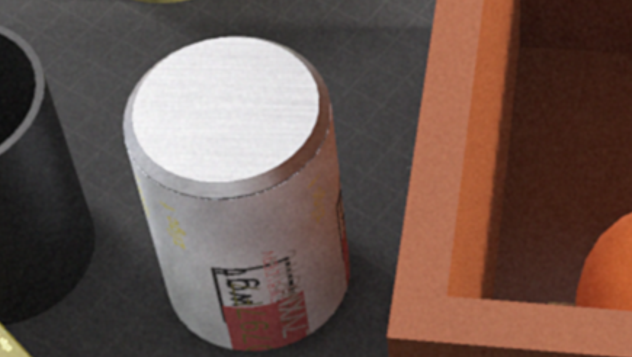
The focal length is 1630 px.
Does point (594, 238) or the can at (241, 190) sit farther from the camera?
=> point (594, 238)
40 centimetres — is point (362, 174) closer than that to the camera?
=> no
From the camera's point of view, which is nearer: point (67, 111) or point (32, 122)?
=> point (32, 122)
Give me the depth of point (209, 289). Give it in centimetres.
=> 61.1 centimetres
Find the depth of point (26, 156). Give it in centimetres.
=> 60.3 centimetres
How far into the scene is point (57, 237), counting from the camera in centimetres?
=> 64.5 centimetres
